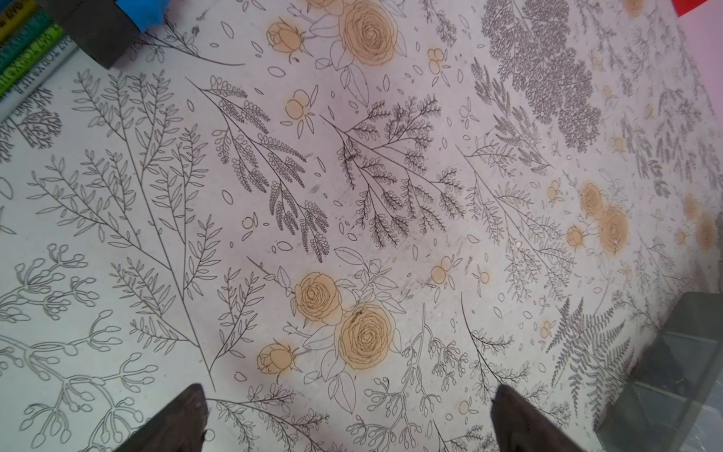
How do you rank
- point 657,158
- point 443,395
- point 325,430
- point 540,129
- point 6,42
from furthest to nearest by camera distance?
point 657,158, point 540,129, point 443,395, point 325,430, point 6,42

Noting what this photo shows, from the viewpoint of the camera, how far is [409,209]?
0.202 metres

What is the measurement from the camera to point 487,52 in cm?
23.2

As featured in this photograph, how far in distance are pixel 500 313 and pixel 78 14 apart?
0.290m

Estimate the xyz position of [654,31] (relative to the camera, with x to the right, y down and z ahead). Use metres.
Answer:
(0.305, -0.189, 0.321)

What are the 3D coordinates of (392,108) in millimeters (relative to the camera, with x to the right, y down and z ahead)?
(20, -73, 199)

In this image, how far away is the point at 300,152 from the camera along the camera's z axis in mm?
174

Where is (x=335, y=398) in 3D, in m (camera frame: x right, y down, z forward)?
(-0.016, 0.100, 0.178)

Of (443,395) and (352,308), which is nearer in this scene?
(352,308)

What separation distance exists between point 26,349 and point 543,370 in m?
0.332

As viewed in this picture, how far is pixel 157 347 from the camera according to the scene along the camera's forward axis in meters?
0.143

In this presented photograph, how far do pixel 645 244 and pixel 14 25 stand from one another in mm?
486

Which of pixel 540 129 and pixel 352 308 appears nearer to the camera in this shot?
pixel 352 308

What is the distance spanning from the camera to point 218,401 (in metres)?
0.153

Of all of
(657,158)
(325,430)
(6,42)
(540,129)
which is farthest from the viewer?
(657,158)

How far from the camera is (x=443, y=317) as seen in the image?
0.690 ft

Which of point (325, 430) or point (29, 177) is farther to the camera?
point (325, 430)

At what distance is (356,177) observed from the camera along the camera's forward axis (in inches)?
7.38

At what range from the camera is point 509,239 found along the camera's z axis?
23.7cm

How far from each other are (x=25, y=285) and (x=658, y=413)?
0.437 meters

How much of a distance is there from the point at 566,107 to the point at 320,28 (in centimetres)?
22.3

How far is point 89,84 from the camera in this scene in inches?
5.36

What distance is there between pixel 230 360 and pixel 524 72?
292mm
